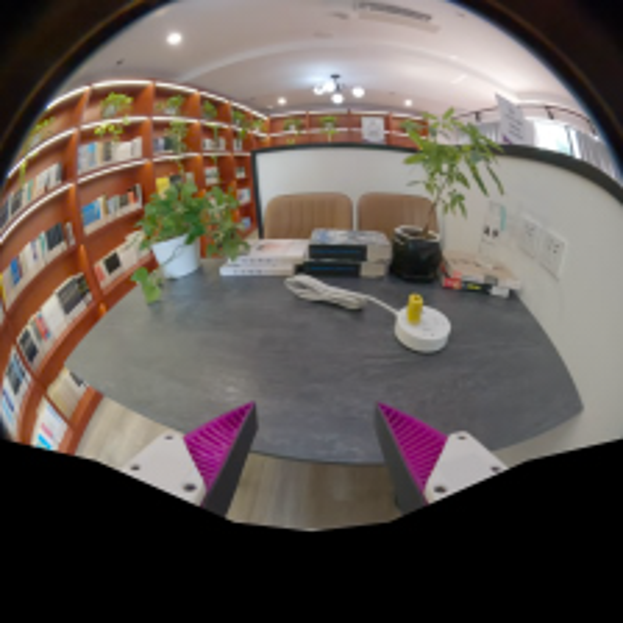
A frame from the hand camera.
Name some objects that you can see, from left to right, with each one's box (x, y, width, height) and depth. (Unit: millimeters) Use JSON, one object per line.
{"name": "green potted plant", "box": [134, 181, 114, 122], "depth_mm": 558}
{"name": "white plant pot", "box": [153, 234, 47, 44], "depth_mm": 655}
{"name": "book", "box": [220, 261, 75, 14], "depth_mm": 651}
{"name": "book", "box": [236, 239, 73, 28], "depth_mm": 663}
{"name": "brown chair", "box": [264, 192, 89, 47], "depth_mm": 1066}
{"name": "green potted plant", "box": [284, 117, 19, 28], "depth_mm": 3715}
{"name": "book", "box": [298, 259, 91, 19], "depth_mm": 606}
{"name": "book", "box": [309, 228, 83, 33], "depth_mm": 583}
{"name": "green potted plant", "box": [320, 114, 17, 28], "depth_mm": 3609}
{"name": "brown chair", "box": [356, 192, 83, 50], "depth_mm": 1039}
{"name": "black plant pot", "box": [389, 225, 53, 59], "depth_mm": 533}
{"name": "white round power strip", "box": [395, 306, 56, 47], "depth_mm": 365}
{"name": "yellow plug", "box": [406, 295, 17, 30], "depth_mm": 370}
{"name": "book", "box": [442, 250, 78, 39], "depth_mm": 550}

